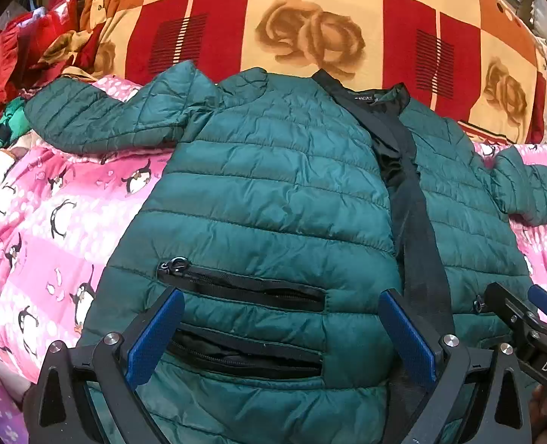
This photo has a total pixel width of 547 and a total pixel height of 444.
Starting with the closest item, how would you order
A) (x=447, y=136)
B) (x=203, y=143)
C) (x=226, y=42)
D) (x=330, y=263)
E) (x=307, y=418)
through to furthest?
(x=307, y=418), (x=330, y=263), (x=203, y=143), (x=447, y=136), (x=226, y=42)

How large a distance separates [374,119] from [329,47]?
18.4 cm

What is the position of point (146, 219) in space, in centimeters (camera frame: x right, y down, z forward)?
(-9.9, -0.2, 16.1)

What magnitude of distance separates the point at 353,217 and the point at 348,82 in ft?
1.036

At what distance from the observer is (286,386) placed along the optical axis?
10.8 cm

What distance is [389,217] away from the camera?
18.6 cm

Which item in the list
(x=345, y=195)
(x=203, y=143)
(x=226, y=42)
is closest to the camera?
(x=345, y=195)

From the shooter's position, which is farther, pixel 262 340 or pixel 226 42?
pixel 226 42

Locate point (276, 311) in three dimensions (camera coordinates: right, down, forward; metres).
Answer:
(0.002, 0.054, 0.135)

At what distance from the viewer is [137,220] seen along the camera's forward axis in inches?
6.34

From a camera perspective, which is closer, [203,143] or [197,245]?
[197,245]

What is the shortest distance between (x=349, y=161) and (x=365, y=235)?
0.092 meters

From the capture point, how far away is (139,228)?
0.513ft

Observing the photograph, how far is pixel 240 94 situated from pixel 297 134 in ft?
0.413

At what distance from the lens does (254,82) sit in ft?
1.026

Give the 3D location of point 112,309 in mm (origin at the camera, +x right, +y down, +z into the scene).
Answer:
(-109, 58, 121)

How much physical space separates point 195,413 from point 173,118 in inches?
10.08

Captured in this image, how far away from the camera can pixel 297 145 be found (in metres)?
0.225

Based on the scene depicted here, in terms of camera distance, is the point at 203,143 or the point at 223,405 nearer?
the point at 223,405

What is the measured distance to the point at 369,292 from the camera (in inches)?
5.50

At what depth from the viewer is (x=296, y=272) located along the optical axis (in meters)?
0.149

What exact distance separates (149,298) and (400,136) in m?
0.340

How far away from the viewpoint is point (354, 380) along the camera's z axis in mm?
108
